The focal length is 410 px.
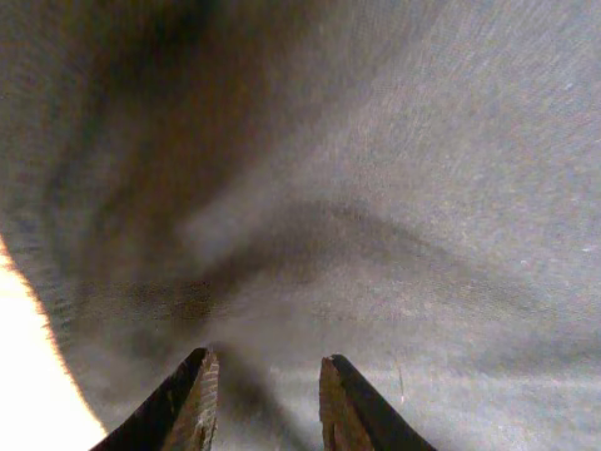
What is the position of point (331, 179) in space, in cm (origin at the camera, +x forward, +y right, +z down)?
(11.4, 0.8, -1.3)

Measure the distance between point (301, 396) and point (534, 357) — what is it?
84 millimetres

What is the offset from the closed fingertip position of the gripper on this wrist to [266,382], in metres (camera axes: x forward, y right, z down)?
(0.051, -0.005, 0.023)

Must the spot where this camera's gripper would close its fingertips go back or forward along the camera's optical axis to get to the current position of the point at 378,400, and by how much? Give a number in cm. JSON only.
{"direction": "back", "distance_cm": 2.5}

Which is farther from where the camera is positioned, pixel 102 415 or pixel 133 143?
pixel 102 415

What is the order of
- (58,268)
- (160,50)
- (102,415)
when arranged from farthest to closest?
(102,415)
(58,268)
(160,50)

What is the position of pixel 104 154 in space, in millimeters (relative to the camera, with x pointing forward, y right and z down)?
(105, -52, -19)

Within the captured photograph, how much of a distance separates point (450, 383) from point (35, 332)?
147mm

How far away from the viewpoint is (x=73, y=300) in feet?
0.41

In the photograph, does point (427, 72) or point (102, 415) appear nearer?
point (427, 72)

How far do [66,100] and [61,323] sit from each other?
7.3cm

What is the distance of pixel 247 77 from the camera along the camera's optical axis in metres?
0.10

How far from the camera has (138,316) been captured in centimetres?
12.9

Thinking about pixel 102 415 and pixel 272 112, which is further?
pixel 102 415

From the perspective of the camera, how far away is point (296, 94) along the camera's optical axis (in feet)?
0.34

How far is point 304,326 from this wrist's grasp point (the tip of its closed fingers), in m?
0.04

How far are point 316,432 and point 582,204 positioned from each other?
0.12m

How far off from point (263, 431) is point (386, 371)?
54mm

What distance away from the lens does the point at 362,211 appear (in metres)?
0.12

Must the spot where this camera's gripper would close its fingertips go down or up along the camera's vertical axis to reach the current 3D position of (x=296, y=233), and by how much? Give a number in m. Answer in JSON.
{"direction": "up", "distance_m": 0.032}

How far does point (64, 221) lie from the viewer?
112 millimetres

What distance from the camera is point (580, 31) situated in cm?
10.2

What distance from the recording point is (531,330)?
14.3 centimetres

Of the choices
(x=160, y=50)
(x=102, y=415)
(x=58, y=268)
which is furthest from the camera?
(x=102, y=415)

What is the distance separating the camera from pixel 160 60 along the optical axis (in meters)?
0.10

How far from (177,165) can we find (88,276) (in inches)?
1.84

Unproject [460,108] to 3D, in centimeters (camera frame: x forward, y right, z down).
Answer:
(10.8, 4.1, -3.0)
